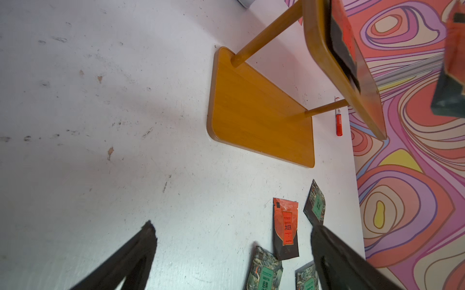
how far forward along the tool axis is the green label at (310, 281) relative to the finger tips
roughly 9.9 centimeters

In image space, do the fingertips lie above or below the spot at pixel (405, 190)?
below

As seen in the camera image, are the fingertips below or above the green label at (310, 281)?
above

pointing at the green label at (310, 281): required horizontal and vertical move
right 14.6 centimeters, down 26.8 centimeters

